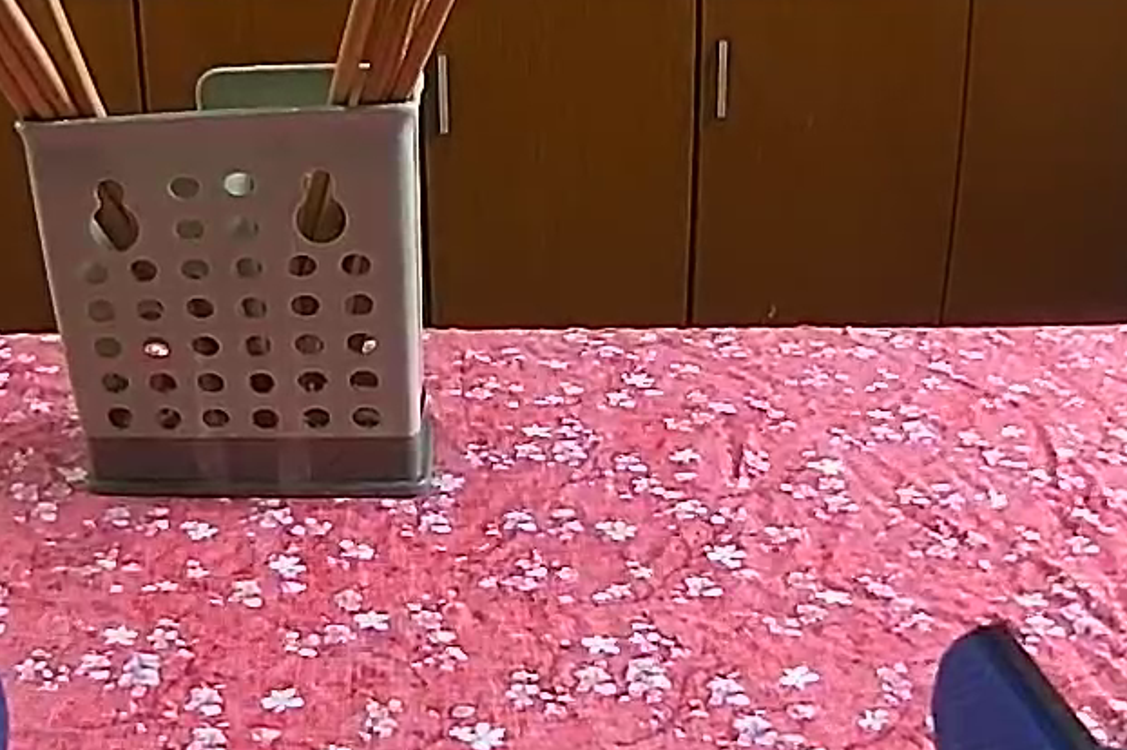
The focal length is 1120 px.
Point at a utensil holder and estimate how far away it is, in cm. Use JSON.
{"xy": [238, 247], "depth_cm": 36.3}
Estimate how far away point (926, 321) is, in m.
1.664
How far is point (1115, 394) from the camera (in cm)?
46.1
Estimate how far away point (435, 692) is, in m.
0.303
